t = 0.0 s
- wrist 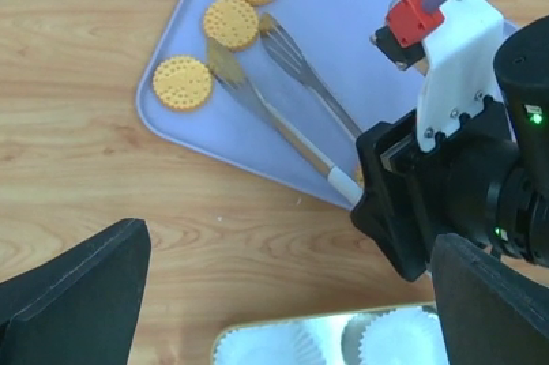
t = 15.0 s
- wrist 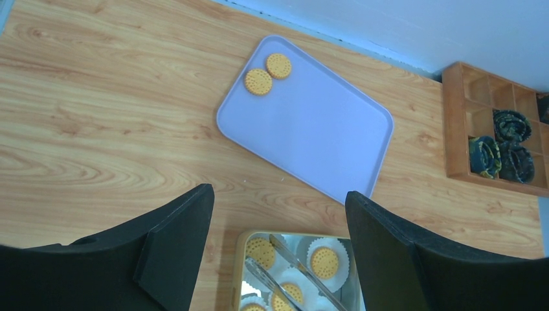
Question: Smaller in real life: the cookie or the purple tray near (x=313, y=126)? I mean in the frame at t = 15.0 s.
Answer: The cookie

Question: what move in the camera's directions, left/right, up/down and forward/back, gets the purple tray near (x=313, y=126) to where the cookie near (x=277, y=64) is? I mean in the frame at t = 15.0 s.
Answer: Left 66 millimeters, up 110 millimeters and back 9 millimeters

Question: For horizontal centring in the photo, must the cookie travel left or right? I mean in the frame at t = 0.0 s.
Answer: Right

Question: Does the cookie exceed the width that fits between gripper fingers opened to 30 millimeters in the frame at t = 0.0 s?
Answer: Yes

